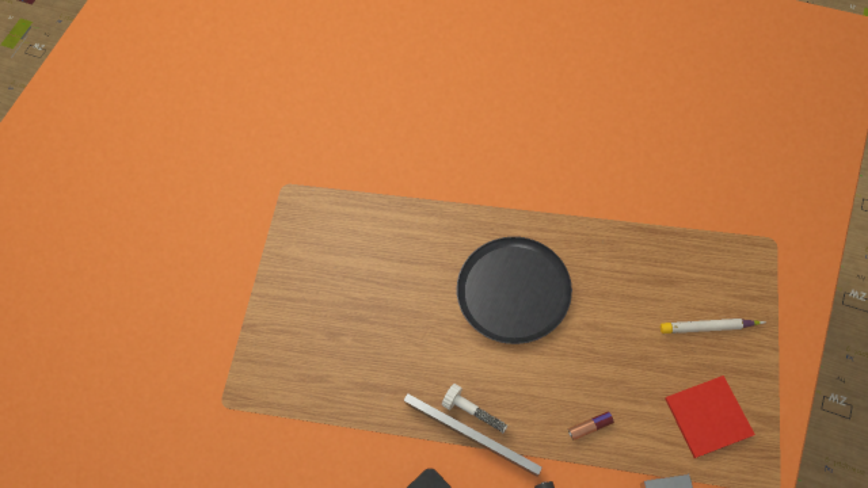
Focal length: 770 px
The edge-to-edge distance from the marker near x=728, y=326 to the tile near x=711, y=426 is 53 millimeters.
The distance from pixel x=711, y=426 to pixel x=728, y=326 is 119 millimeters.
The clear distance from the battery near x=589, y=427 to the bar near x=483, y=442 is 48 millimeters.
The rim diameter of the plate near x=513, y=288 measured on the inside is 136 millimeters.
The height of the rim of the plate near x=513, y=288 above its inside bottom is 8 millimeters.
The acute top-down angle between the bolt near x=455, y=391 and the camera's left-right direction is 32 degrees.
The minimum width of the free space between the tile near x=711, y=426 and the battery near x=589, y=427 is 66 millimeters.
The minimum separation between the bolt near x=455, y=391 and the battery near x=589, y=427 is 67 millimeters.
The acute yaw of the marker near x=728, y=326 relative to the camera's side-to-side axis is 2 degrees.
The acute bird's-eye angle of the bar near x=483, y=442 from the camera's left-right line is 29 degrees.
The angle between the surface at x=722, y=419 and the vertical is 90 degrees.
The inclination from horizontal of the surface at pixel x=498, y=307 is 0 degrees.
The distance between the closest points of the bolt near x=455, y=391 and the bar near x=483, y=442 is 7 millimeters.
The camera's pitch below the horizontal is 65 degrees.
